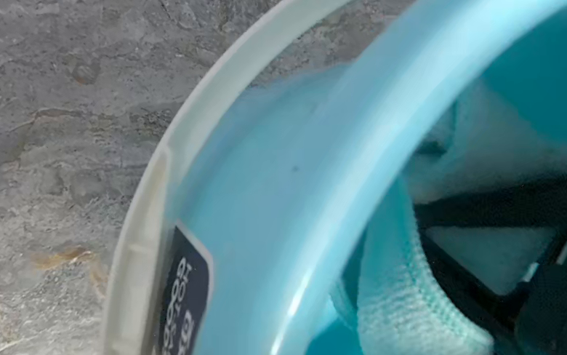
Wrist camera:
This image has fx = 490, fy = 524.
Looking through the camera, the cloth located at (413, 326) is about 5.9 inches away.
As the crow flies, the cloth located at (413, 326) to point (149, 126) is 6.2 inches.
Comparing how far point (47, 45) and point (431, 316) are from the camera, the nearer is point (431, 316).
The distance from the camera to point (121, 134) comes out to 9.4 inches.
